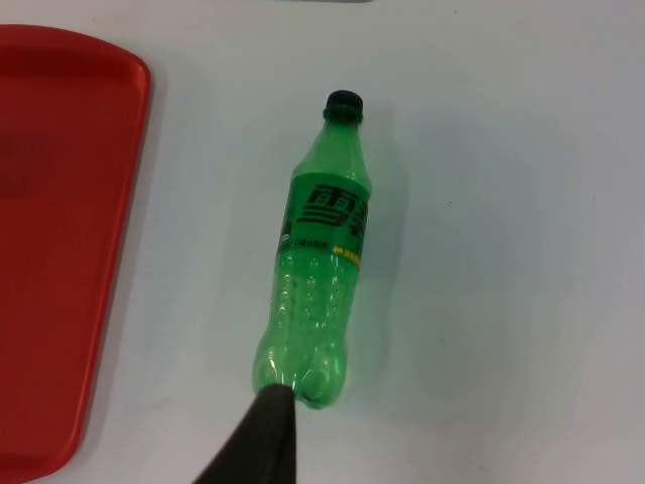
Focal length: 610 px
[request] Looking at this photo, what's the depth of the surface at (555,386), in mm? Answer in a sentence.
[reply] The surface at (555,386) lies at roughly 429 millimeters from the camera.
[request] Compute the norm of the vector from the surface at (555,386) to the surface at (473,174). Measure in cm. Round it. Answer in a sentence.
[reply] The surface at (555,386) and the surface at (473,174) are 17 centimeters apart.
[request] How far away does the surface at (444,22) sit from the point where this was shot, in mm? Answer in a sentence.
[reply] Looking through the camera, the surface at (444,22) is about 552 millimeters away.
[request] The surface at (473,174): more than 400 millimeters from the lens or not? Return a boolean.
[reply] True
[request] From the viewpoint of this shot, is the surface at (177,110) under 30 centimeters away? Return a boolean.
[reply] False
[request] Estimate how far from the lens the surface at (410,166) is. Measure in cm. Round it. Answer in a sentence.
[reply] In this image, the depth of the surface at (410,166) is roughly 50 centimeters.
